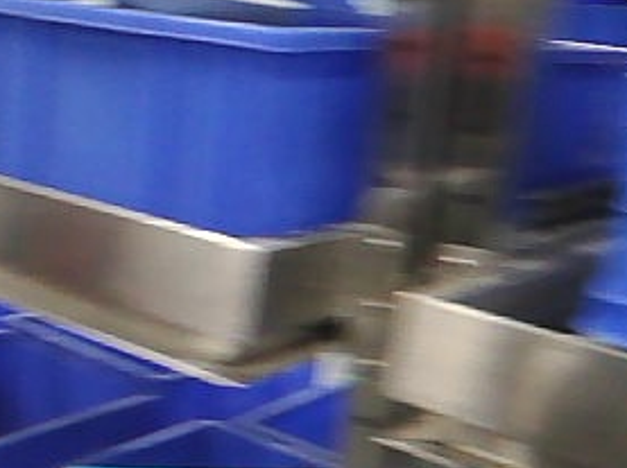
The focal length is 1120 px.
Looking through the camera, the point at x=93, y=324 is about 78.4 cm away.
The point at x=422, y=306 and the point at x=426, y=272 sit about 7.2 cm from each other.
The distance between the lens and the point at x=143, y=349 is 76.2 cm.
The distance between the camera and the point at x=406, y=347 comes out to 75.1 cm.
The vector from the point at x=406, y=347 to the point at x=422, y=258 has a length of 8.2 cm.
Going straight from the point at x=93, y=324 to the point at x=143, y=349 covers 4.7 cm.
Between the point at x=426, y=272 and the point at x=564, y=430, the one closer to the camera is the point at x=564, y=430.
